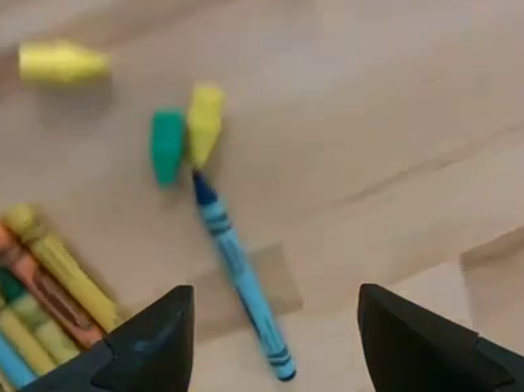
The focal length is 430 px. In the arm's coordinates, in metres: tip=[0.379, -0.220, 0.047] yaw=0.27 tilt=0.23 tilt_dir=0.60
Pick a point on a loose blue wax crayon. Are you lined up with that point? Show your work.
Loose blue wax crayon: pixel (239, 274)
Going straight down, the gripper lands at: (238, 247)
Offset right in the image ≈ 0.000 m
Offset up in the image ≈ -0.010 m
Image right, in the arm's axes = (cos(yaw), sin(yaw)) = (cos(0.27), sin(0.27)) = (0.964, 0.267)
Image up, in the arm's axes = (-sin(yaw), cos(yaw)) = (-0.267, 0.964)
Move = offset right * image right + offset up * image up = 0.000 * (0.964, 0.267) + (-0.010) * (-0.267, 0.964) = (0.003, -0.010) m
Goal = tip + move = (0.379, -0.220) + (0.003, -0.010) = (0.382, -0.230) m
Distance to move = sqrt(0.003^2 + (-0.010)^2) = 0.010 m
Lined up (within 0.02 m)? 0.010 < 0.02, so yes
